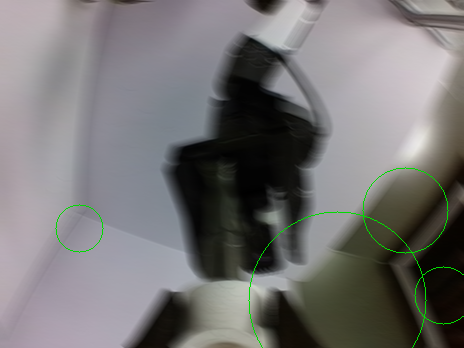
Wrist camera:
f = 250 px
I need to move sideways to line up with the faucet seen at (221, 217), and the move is 5 mm to the left.
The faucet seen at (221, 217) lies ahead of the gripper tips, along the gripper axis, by 38 mm.
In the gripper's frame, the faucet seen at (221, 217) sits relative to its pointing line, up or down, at 15 mm up.
